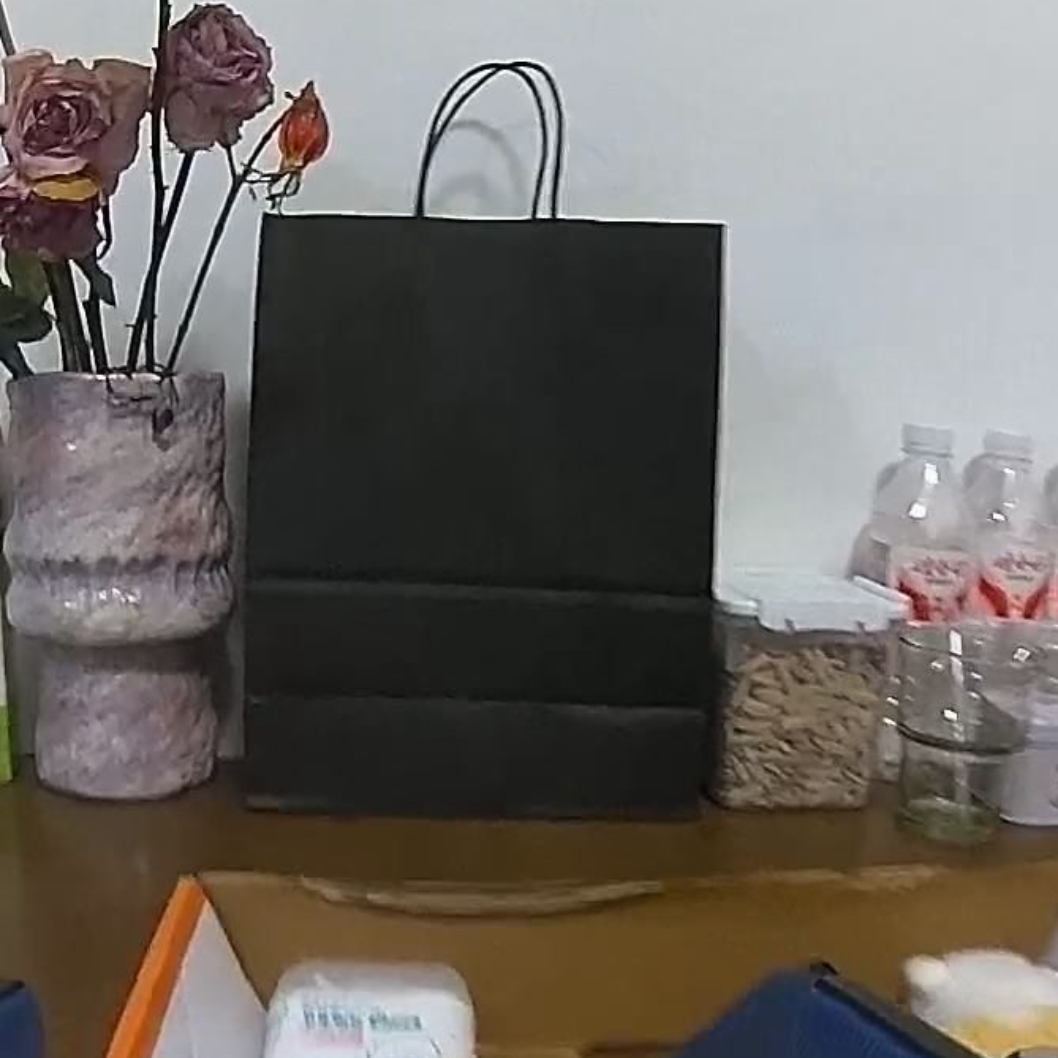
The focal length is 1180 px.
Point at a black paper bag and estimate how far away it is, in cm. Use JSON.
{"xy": [487, 524], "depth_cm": 62.0}
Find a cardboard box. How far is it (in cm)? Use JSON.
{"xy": [177, 1028], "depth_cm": 30.7}
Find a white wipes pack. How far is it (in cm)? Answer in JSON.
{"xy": [359, 1054], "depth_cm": 32.6}
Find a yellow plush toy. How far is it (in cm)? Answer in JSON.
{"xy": [1001, 1000], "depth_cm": 33.5}
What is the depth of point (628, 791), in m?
0.642
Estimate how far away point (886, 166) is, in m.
0.668
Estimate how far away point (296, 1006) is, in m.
0.349
